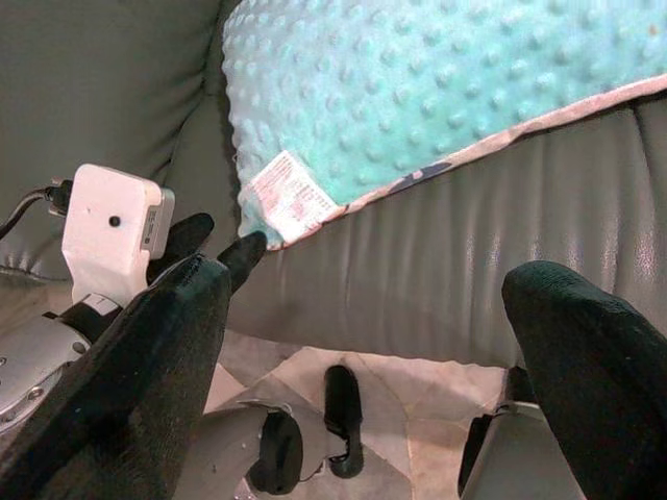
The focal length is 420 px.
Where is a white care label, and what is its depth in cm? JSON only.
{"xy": [295, 203], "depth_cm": 29.6}
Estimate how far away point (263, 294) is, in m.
0.382
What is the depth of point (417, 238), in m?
0.322
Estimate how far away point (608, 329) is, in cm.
6.8
